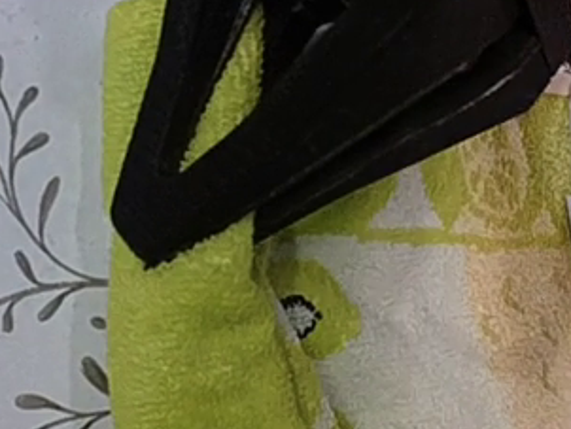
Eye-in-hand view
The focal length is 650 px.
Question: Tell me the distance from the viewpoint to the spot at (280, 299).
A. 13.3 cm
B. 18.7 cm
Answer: A

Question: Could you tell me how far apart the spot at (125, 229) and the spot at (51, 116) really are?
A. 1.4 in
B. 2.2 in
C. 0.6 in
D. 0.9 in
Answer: A

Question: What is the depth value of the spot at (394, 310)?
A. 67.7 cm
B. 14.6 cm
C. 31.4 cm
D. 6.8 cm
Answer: B

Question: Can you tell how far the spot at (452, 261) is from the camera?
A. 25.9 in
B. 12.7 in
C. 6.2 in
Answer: C

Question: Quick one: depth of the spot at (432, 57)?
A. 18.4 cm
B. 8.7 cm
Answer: B

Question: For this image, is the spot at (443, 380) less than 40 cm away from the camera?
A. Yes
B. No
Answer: A

